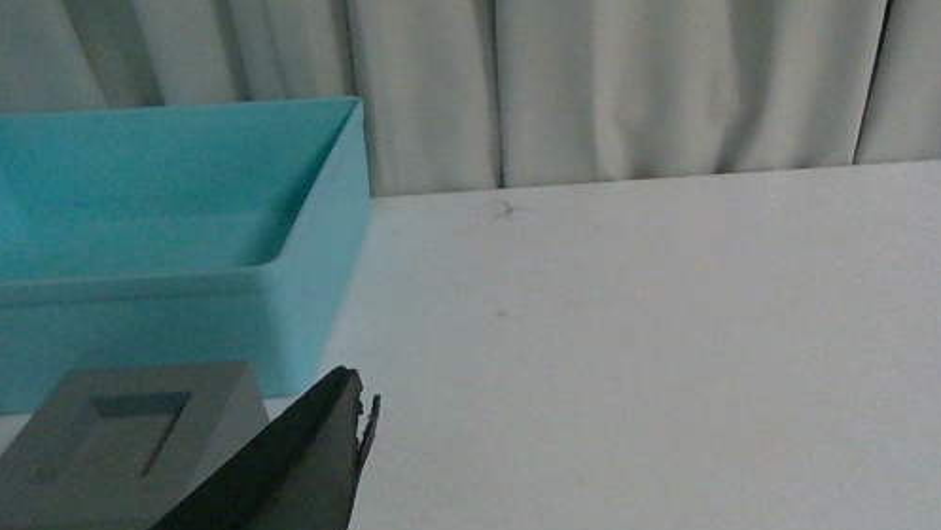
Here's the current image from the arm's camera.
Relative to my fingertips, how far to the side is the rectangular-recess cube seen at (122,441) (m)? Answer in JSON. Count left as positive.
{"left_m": 0.216}

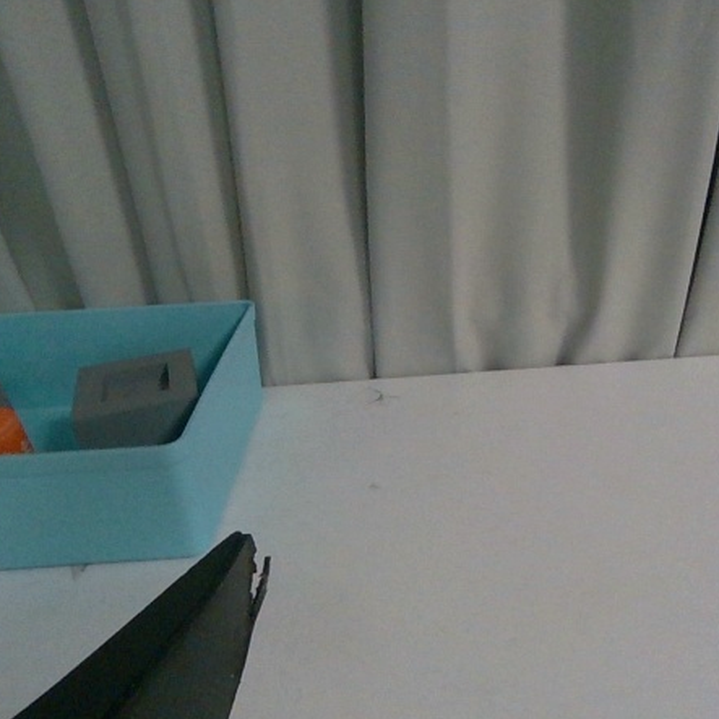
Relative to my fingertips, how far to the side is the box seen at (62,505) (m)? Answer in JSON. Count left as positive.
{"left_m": 0.258}

